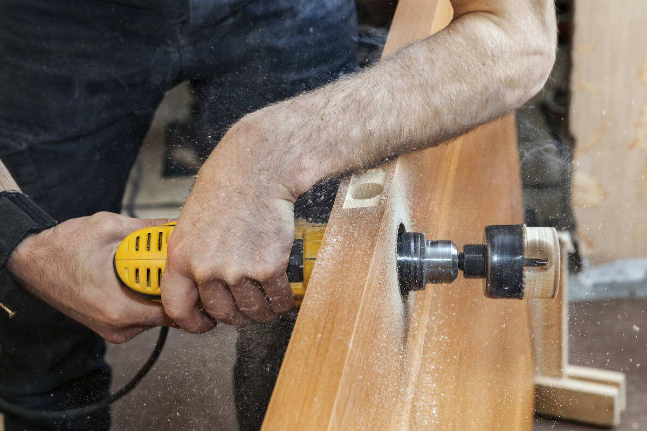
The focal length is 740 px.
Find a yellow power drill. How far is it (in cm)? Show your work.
Location: (415, 262)
Edges: (114, 259), (557, 262)
Apparent size = √((557 − 114)² + (262 − 259)²) = 443 px
Actual size ≈ 32.0 cm
Distance from the camera = focal length × actual size / apparent size = 740 × 32.0 / 443 = 53.5 cm
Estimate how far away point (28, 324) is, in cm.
75.6
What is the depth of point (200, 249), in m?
0.552
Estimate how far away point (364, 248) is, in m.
0.482
